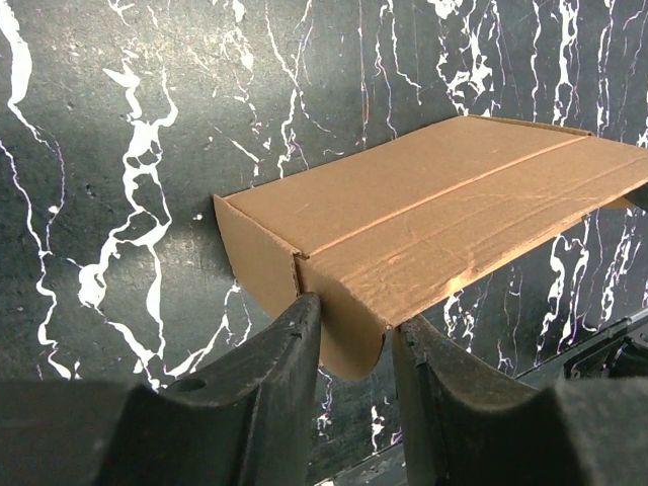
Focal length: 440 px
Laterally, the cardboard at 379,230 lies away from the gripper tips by 9 mm right.
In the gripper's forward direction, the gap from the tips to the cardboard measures 25 mm.
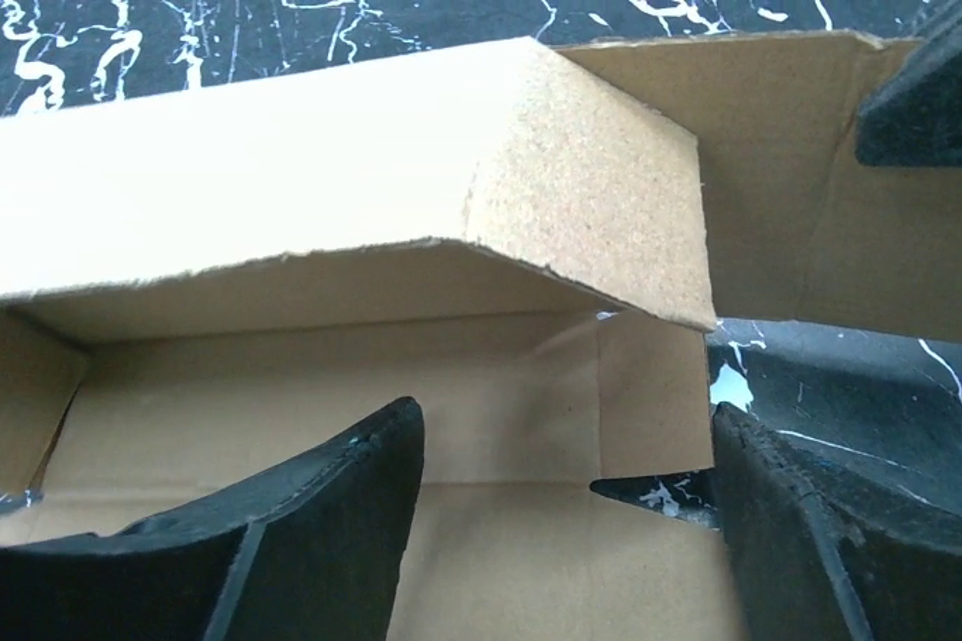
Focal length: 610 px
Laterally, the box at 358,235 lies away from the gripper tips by 25 mm left.
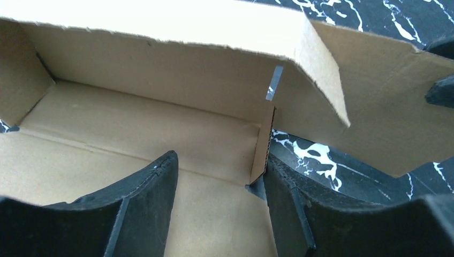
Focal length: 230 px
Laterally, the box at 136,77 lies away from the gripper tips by 60 mm left.
